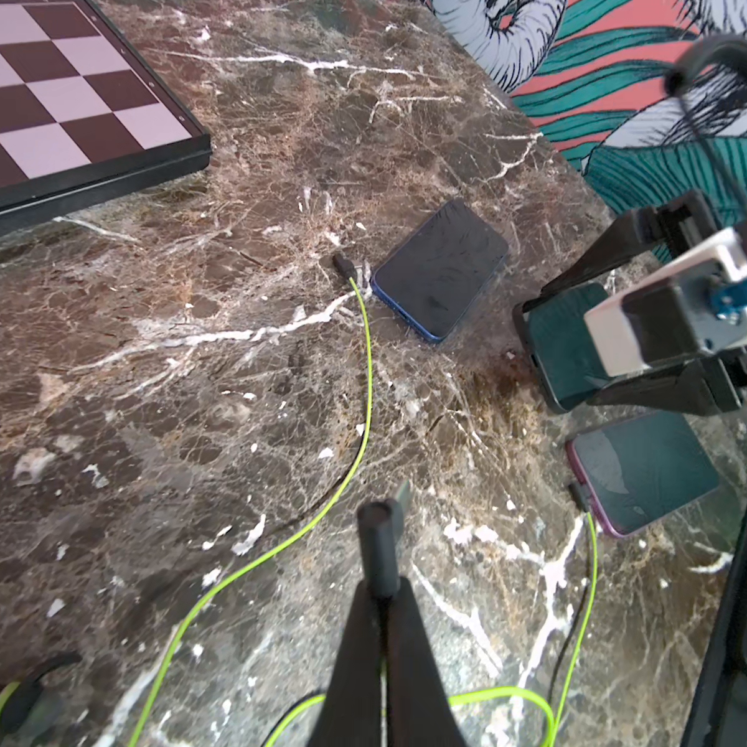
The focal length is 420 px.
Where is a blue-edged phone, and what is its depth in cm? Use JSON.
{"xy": [437, 271], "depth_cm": 34.2}
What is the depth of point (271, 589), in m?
0.204
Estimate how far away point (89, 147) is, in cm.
24.2
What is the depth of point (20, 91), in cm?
24.0
